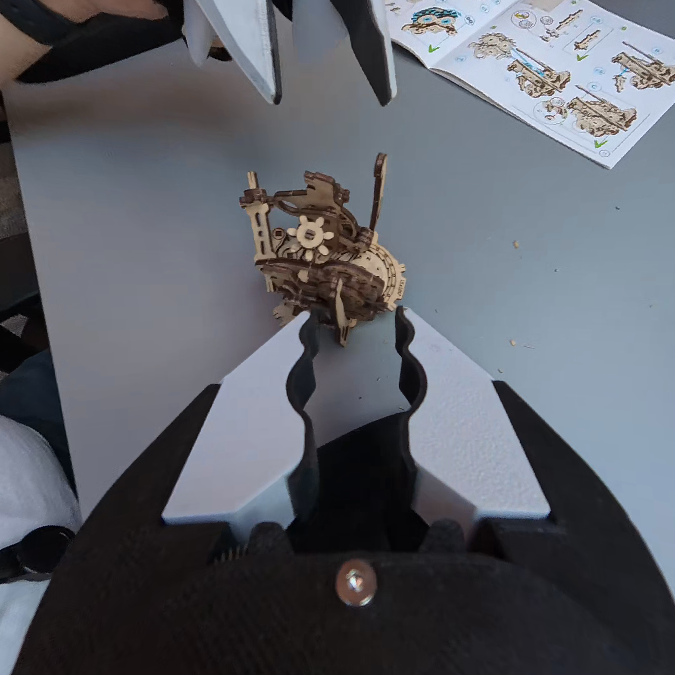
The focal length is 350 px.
Camera distance of point (507, 93)? Tell me briefly.
That's 9.5 inches.
Check whether the distance from the camera to point (230, 259) is below 4 inches. Reply YES or NO.
NO.
Point (604, 250) to point (230, 259), how far? Tell me briefly.
roughly 8.8 inches
Between point (604, 250) and point (98, 516), which is further from where the shot was taken? Tell me briefly.
Point (604, 250) is further away.
If I drew a straight line from point (98, 516) to point (192, 136), how long would it be? Tell me briefly.
That's roughly 10.9 inches.
